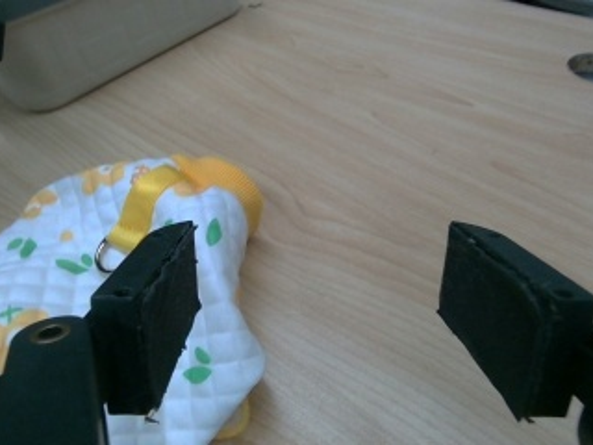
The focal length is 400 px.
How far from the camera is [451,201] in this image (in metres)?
0.24

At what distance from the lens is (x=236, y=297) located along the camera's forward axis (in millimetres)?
159

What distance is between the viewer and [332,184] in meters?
0.26

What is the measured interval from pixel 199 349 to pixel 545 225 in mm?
199

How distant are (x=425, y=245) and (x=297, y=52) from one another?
0.23 metres

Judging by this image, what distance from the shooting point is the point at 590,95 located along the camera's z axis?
0.30m

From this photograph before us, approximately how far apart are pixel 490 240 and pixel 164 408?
0.414 feet

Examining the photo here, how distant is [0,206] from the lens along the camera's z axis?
257 millimetres

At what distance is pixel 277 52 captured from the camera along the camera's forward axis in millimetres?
368

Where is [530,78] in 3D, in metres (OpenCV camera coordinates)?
(0.185, -0.114, 0.321)

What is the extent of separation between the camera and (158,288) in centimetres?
7.4

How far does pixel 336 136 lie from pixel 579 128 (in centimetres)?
16.6

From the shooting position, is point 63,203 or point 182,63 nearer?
point 63,203

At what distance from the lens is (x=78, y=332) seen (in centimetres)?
6.4

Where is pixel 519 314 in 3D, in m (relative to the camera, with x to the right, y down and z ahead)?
(0.040, 0.017, 0.074)

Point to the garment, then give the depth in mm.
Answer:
(60,269), 181 mm

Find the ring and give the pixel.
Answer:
[106, 253]

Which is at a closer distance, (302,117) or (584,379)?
(584,379)

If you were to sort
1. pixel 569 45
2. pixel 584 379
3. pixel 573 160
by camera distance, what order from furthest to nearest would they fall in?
pixel 569 45
pixel 573 160
pixel 584 379
